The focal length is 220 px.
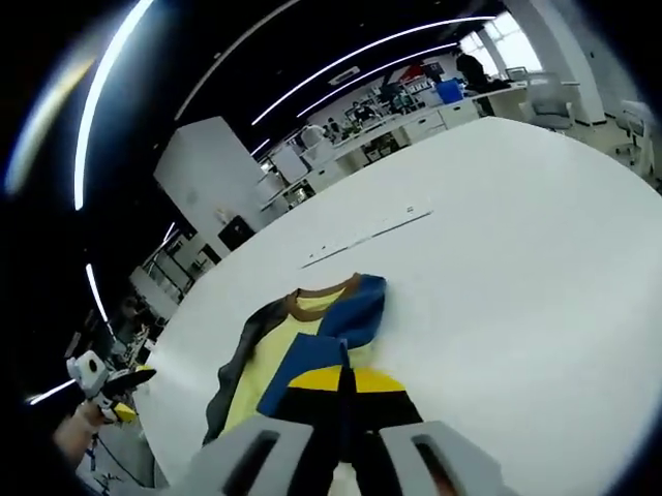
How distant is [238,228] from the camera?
94.44 inches

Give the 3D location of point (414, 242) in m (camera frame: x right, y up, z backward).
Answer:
(0.107, 0.035, -0.318)

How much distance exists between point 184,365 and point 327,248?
0.56 meters

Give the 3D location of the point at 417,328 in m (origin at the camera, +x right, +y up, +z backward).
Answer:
(0.076, -0.065, -0.210)

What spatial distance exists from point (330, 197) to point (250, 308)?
524 millimetres

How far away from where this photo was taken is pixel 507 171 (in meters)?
0.30

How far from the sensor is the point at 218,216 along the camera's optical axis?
247.7 centimetres

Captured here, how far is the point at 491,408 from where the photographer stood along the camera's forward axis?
0.11m

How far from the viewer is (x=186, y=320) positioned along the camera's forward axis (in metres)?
0.84

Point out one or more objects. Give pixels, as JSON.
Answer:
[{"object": "strips", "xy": [337, 62]}]

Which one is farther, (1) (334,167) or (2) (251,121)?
(2) (251,121)

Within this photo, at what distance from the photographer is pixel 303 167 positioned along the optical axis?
85.98 inches

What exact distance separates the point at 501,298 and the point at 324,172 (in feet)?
7.22

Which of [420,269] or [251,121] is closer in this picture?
[420,269]

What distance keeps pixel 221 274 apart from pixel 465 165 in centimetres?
114.5

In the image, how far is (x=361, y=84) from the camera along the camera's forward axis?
14.886 ft

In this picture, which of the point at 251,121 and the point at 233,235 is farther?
the point at 251,121

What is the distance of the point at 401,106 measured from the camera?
13.636ft
